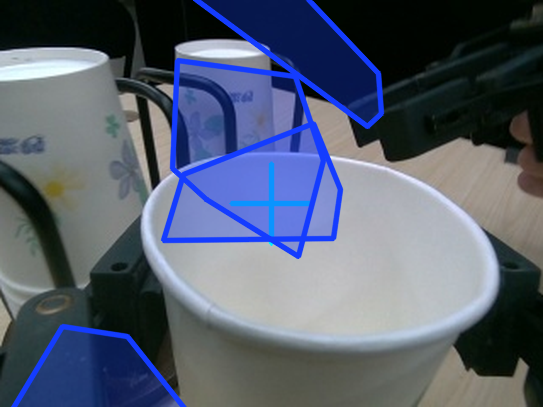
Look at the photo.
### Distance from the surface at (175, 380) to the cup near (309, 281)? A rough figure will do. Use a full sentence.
The straight-line distance between the cup near (309, 281) and the surface at (175, 380) is 11 centimetres.

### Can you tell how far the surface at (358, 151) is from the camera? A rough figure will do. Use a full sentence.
Measured from the camera, the surface at (358, 151) is 42 centimetres away.

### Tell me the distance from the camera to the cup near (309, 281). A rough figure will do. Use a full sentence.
Relative to the camera, the cup near (309, 281) sits at a depth of 10 centimetres.

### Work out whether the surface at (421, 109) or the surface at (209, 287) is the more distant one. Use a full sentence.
Given the surface at (421, 109) and the surface at (209, 287), the farther one from the lens is the surface at (421, 109).

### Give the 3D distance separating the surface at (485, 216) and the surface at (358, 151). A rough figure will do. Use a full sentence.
The distance of the surface at (485, 216) from the surface at (358, 151) is about 15 centimetres.

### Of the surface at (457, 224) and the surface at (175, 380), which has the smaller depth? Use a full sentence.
Of the two, the surface at (457, 224) and the surface at (175, 380), the one nearest the camera is the surface at (457, 224).

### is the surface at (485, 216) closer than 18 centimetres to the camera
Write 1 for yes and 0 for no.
0

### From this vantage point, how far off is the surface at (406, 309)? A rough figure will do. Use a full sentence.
The camera's distance to the surface at (406, 309) comes out to 8 centimetres.

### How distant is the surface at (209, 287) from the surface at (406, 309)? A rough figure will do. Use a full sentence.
The surface at (209, 287) lies at a distance from the surface at (406, 309) of about 5 centimetres.

